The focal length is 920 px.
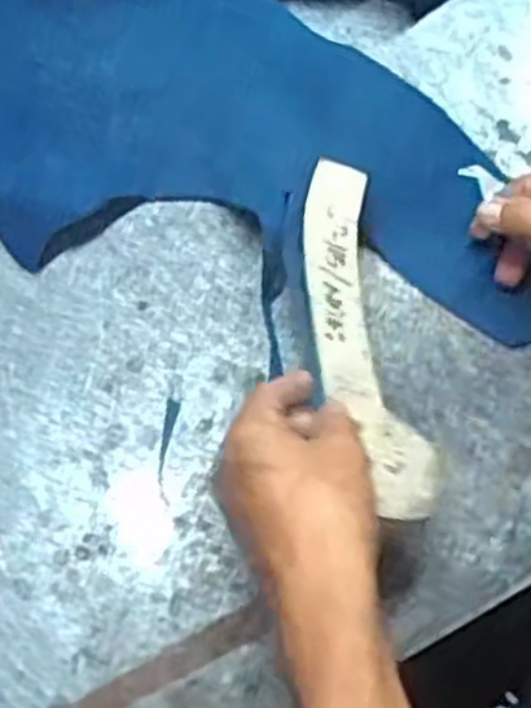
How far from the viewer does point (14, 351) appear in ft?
1.851

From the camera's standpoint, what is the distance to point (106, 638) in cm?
50.0

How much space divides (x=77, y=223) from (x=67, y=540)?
0.666 ft

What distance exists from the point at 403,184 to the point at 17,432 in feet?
0.909

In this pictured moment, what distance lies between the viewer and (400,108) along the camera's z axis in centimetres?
56.4

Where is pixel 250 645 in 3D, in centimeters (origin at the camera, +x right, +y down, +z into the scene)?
(-0.8, 14.6, 49.0)

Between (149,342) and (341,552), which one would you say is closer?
(341,552)

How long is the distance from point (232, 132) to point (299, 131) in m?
0.047

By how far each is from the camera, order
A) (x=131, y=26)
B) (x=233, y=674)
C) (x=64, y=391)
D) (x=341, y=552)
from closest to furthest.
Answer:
1. (x=341, y=552)
2. (x=233, y=674)
3. (x=64, y=391)
4. (x=131, y=26)

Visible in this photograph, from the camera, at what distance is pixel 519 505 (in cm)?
51.9

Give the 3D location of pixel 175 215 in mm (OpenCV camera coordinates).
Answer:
(-59, -92, 597)

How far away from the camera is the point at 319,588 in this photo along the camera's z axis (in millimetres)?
358

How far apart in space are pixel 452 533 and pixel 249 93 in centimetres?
29.9

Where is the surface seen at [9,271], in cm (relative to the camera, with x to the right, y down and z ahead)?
(-16.6, -5.4, 59.0)

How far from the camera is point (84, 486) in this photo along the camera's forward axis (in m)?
0.531

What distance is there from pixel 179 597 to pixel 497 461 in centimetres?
19.1

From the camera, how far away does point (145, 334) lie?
22.35 inches

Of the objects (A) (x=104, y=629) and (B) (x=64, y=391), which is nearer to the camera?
(A) (x=104, y=629)

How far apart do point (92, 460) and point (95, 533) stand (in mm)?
42

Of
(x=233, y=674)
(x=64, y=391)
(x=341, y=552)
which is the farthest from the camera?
(x=64, y=391)

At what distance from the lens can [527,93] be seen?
630 millimetres

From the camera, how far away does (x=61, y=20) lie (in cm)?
65.6
